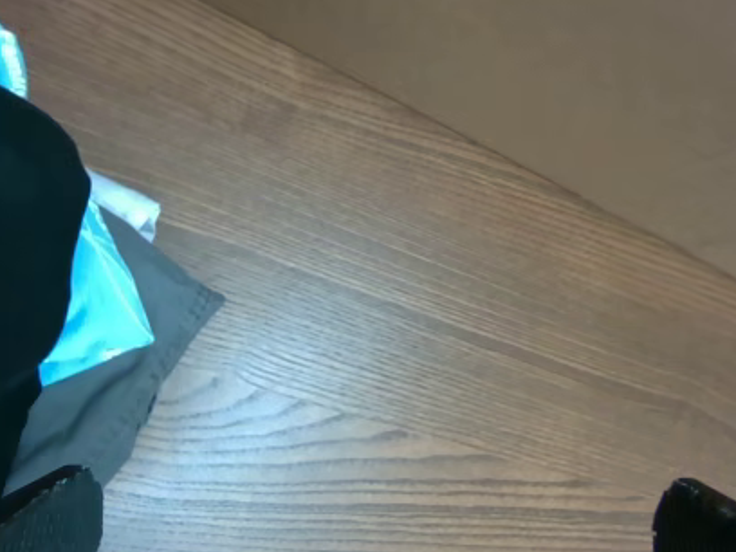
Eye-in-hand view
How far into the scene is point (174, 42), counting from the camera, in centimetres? about 42.1 centimeters
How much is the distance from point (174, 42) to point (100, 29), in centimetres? about 4.8 centimeters
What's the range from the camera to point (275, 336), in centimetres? about 41.3 centimeters
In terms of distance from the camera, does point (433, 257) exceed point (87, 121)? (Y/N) Y
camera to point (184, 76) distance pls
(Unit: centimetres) about 42.0 centimeters
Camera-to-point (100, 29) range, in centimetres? about 40.1 centimeters
